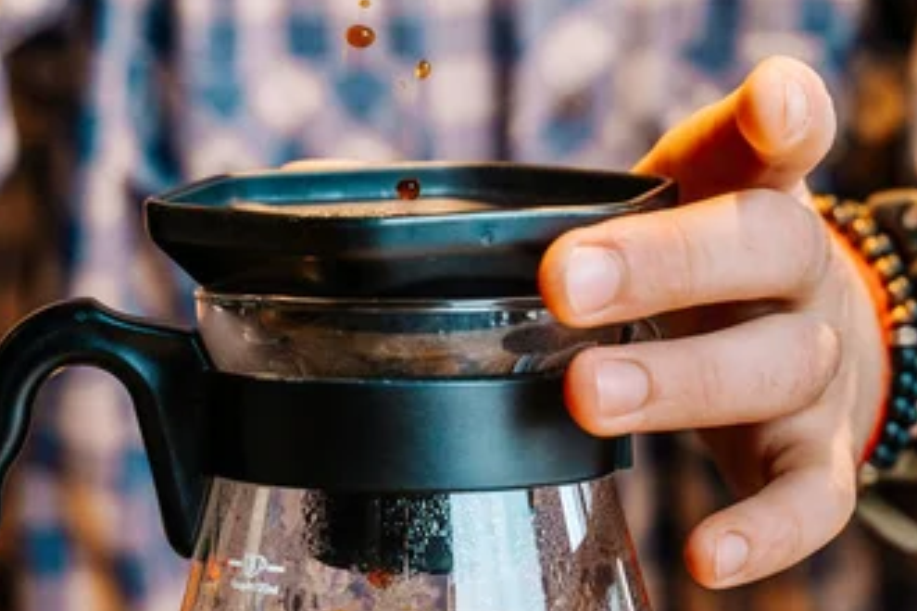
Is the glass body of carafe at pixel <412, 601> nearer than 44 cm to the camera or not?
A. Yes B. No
B. No
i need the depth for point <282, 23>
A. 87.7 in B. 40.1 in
B. 40.1 in
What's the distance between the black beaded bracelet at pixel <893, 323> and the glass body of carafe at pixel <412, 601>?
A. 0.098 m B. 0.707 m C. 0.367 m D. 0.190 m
D. 0.190 m
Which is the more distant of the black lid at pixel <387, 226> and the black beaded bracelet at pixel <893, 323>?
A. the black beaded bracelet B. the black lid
A. the black beaded bracelet
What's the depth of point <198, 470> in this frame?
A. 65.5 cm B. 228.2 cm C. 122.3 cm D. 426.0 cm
A. 65.5 cm
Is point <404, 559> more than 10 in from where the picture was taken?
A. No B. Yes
B. Yes
